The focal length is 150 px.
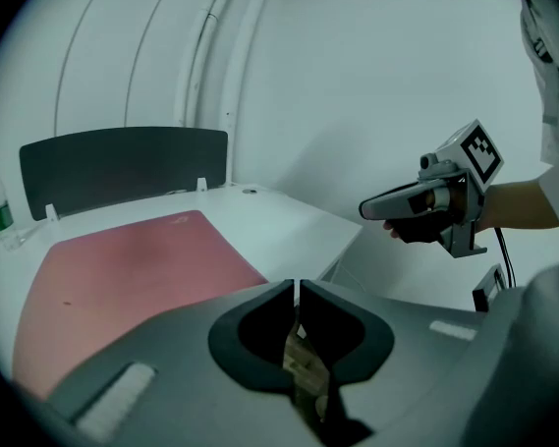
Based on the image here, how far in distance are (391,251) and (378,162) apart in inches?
13.92

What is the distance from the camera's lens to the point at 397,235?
0.171 m

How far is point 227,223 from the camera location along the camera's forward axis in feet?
1.249

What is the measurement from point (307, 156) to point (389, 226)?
1.765 ft

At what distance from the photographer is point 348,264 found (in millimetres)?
630

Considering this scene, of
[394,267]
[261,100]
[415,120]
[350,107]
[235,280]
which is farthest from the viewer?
[261,100]

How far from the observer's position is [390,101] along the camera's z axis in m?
0.338

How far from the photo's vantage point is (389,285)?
525mm

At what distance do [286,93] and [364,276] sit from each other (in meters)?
0.953

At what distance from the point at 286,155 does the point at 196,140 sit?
404 millimetres

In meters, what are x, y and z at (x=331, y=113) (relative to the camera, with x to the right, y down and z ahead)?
(0.206, -0.449, 0.487)

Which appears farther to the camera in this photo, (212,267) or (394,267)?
(394,267)

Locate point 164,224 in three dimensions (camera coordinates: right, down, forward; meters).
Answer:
(-0.289, 0.007, 0.328)

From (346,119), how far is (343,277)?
69.7cm

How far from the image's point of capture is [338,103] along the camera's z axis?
0.455m

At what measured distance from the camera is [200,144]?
494 millimetres

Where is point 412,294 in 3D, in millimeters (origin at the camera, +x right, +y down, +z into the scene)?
(556, 319, 465)

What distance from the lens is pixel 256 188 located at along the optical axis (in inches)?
28.20

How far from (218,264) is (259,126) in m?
0.783

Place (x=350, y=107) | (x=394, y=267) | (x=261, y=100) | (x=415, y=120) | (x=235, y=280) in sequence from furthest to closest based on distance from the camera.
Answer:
(x=261, y=100)
(x=394, y=267)
(x=350, y=107)
(x=415, y=120)
(x=235, y=280)

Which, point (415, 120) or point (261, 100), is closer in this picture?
point (415, 120)

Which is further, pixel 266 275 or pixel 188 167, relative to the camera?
pixel 188 167

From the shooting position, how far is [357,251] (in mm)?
586
